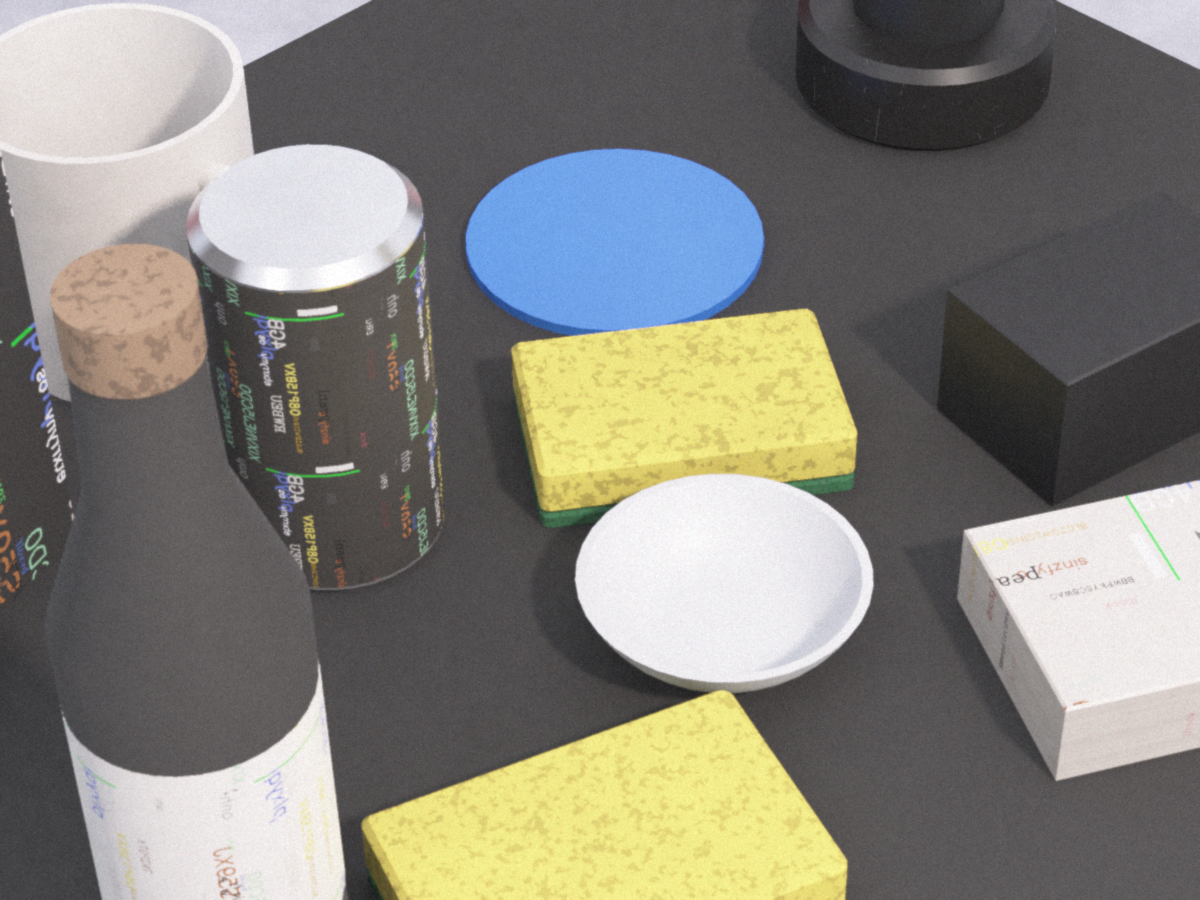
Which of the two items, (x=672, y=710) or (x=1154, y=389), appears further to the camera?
(x=1154, y=389)

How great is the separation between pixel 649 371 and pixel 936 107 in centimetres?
17.9

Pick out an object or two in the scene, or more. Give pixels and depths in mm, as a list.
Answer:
- box (1080,350): 820 mm
- bottle (180,616): 591 mm

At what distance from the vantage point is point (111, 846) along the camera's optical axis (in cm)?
64.1

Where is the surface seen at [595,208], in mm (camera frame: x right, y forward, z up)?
(-2, 955, 84)

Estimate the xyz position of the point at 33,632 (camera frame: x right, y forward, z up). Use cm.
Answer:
(-16.8, 81.0, -5.4)

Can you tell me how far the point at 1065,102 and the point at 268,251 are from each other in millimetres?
375

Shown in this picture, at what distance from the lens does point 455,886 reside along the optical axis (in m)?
0.703

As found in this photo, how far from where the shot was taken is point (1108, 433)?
0.837m

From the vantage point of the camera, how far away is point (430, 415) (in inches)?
31.52

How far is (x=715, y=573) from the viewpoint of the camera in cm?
81.8

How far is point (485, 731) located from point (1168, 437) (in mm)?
241

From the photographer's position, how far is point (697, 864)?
0.708 metres

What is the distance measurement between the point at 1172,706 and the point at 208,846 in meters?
0.277

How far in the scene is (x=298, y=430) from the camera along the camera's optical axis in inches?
30.44

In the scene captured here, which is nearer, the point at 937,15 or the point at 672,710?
the point at 672,710

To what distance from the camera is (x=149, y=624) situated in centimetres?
59.1

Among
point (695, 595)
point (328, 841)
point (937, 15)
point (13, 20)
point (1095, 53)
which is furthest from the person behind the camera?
point (13, 20)
